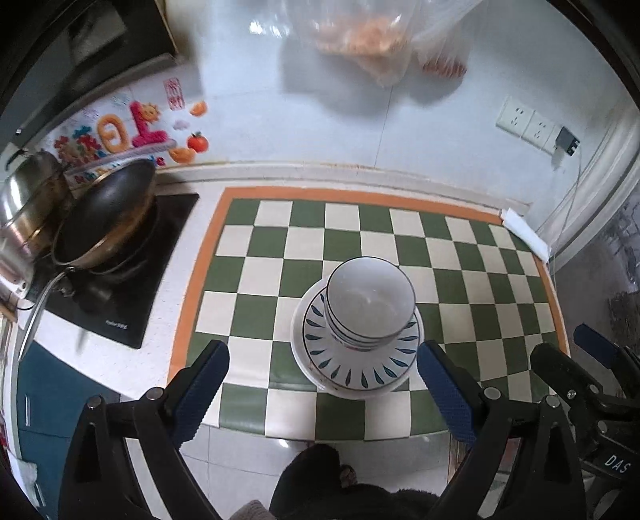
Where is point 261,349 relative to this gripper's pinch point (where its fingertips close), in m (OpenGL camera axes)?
(-0.096, -0.091, -0.244)

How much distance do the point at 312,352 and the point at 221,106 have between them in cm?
52.6

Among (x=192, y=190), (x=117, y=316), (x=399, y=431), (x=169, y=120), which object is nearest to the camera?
(x=399, y=431)

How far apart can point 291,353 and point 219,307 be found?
15.3 centimetres

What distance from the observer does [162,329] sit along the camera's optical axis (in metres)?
0.38

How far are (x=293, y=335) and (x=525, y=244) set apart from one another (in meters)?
0.68

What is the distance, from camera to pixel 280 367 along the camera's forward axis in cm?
36.0

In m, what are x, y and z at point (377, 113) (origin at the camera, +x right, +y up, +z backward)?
(0.117, 0.332, -0.428)

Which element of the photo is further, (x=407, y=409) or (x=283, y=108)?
(x=283, y=108)

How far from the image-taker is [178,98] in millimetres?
379

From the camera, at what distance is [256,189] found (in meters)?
0.56

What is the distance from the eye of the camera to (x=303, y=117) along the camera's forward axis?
45.1 cm

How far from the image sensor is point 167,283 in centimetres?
42.4

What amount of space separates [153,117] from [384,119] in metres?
0.55

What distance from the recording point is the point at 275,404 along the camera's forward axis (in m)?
0.33

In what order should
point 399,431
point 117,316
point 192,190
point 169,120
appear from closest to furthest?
1. point 399,431
2. point 117,316
3. point 169,120
4. point 192,190

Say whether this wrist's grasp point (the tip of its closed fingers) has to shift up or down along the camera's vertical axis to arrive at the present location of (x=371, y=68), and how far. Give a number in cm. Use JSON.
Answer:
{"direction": "up", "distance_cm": 36.9}

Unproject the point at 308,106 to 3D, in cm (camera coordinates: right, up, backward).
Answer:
(-2.6, 34.3, -42.6)

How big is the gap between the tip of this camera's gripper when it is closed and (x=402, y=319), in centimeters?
18.3

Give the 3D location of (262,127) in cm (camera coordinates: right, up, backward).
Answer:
(-13.2, 32.4, -47.1)

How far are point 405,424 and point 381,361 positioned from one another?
0.379 feet

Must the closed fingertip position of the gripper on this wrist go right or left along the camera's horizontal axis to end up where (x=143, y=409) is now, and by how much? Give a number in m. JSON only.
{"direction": "left", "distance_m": 0.060}

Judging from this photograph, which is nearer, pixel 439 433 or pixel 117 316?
pixel 439 433

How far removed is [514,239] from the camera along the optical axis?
53.5cm

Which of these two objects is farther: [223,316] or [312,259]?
[312,259]

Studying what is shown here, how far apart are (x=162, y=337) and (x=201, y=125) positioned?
0.47 metres

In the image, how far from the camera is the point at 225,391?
1.094 ft
